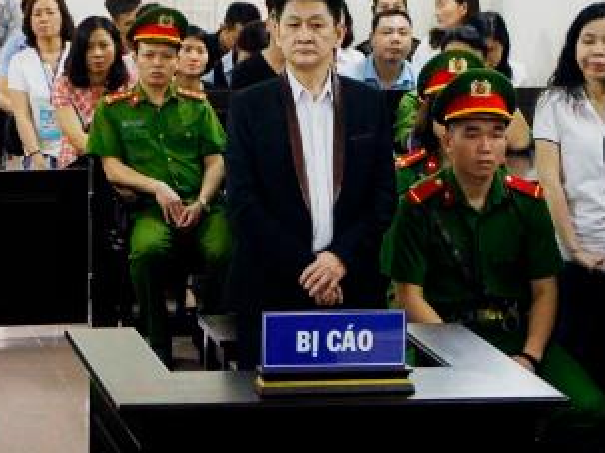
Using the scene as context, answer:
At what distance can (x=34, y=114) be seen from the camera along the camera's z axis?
364 inches

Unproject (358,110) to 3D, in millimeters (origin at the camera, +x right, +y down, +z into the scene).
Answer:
(147, -305, 5516)

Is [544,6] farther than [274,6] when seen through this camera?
Yes

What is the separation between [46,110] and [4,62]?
165cm

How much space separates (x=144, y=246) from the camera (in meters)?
7.65

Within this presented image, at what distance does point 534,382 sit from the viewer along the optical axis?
412 centimetres

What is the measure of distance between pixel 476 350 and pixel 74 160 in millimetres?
4363

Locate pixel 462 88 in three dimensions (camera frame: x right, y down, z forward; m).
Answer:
(0.43, -0.37, 5.69)

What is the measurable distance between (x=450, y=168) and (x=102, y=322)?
2.79 metres

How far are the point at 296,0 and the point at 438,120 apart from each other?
66 centimetres

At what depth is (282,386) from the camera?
3.91 m

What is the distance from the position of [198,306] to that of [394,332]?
3895mm

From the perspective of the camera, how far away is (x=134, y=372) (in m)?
4.08

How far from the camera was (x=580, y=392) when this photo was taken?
576cm

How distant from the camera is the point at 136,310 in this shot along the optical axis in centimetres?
843

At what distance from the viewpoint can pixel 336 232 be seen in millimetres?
5560

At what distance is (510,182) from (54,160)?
352cm

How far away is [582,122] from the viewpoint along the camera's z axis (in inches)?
253

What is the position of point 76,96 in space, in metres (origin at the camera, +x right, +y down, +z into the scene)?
(-0.95, -0.55, 8.78)
